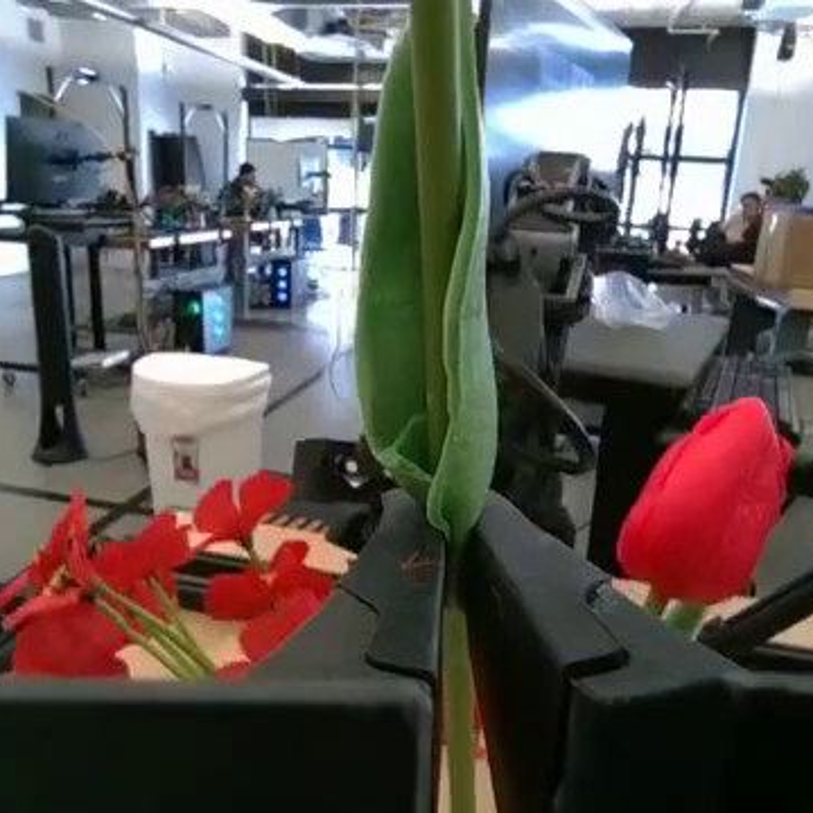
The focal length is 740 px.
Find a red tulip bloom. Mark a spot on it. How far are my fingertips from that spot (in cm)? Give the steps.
Where the fingertips would meet: pixel (450, 541), depth ≈ 11.0 cm
Red tulip bloom: pixel (701, 520), depth ≈ 15.3 cm
Forward = object depth − fingertip depth = 15.3 − 11.0 = 4.3 cm
Right of the fingertips ≈ 5.7 cm
Down from the fingertips ≈ 0.3 cm
Distance = √(forward² + right² + down²) = √(4.3² + 5.7² + 0.3²) = 7.1 cm
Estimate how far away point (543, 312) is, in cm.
39.4
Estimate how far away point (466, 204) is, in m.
0.093
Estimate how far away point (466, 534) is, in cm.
9.4
